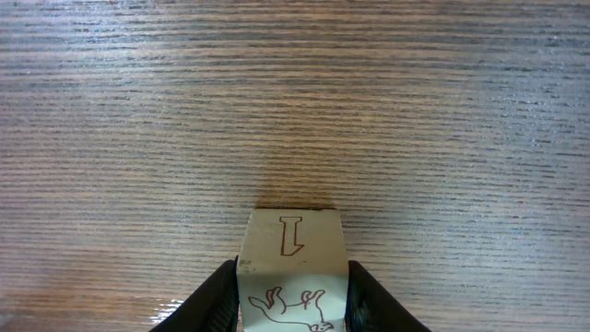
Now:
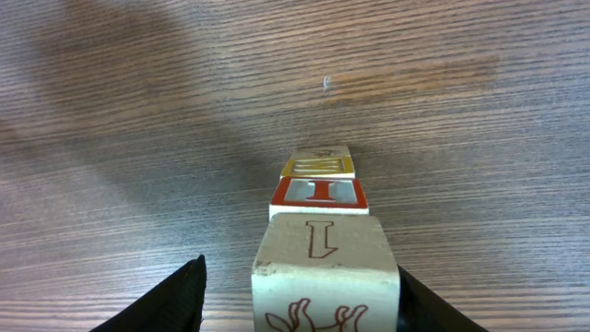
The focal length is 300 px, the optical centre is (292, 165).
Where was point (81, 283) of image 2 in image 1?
out of view
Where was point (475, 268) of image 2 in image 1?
out of view
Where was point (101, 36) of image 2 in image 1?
out of view
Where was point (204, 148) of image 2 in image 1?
out of view
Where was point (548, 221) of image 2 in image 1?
out of view
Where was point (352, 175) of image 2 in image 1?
moved
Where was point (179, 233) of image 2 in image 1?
out of view
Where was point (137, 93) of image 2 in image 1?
out of view
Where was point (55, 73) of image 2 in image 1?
out of view
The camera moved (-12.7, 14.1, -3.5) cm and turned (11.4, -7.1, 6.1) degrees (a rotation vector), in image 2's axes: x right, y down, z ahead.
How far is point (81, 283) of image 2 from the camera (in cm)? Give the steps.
In image 1: out of view, so can't triangulate
Estimated depth: about 22.2 cm
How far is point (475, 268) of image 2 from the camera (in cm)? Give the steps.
In image 1: out of view, so can't triangulate
Estimated depth: about 18.2 cm
